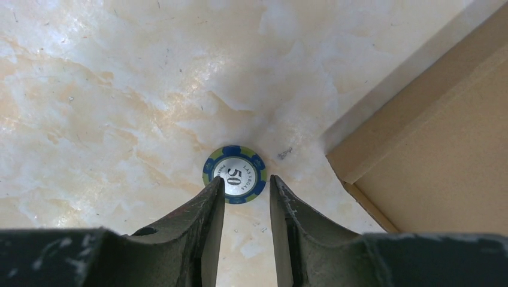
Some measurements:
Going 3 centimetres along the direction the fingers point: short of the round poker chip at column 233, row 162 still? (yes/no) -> No
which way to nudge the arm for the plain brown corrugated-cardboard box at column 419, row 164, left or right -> right
